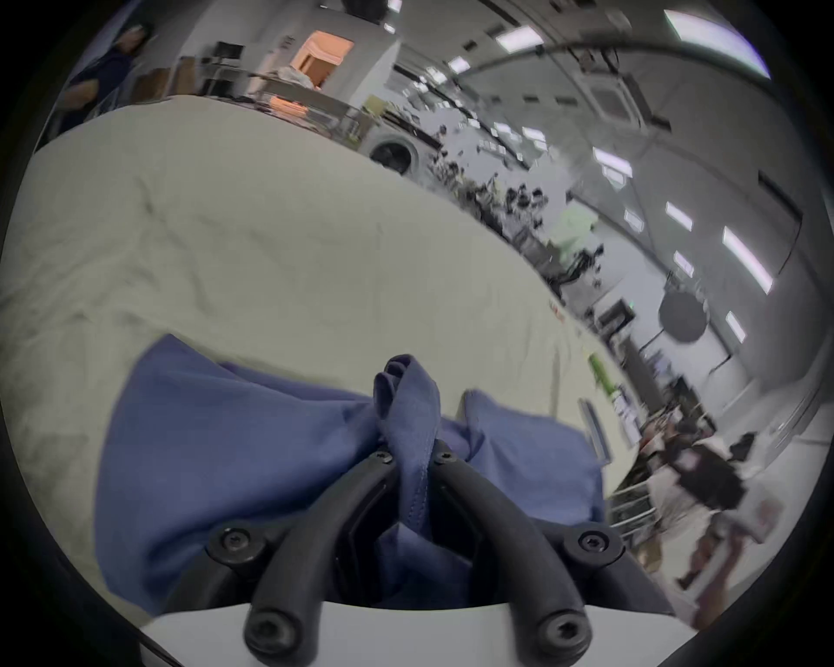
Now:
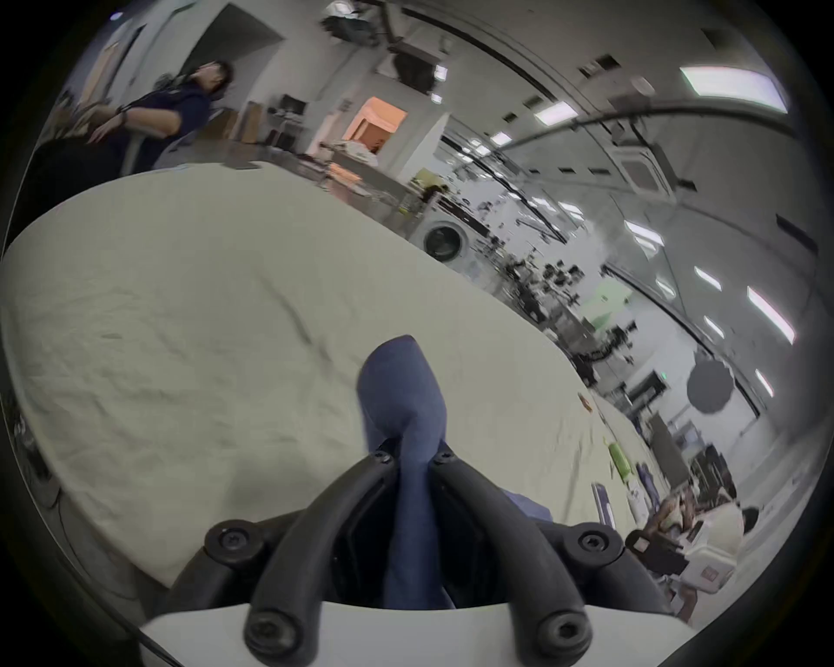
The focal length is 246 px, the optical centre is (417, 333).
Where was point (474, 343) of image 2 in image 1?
[399, 216]
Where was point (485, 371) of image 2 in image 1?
[411, 241]
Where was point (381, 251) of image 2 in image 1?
[291, 141]
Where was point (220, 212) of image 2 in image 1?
out of view
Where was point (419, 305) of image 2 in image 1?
[322, 176]
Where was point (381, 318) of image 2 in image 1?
[254, 179]
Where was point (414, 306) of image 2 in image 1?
[314, 175]
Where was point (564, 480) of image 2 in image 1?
[540, 389]
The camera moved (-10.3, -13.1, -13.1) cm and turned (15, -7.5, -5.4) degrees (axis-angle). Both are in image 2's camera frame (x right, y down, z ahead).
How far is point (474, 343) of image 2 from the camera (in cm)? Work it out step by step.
In image 1: (399, 216)
Lens distortion: too large to triangulate
Depth ≈ 62.1 cm
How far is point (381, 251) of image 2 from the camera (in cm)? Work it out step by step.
In image 1: (291, 141)
Lens distortion: too large to triangulate
Depth ≈ 74.0 cm
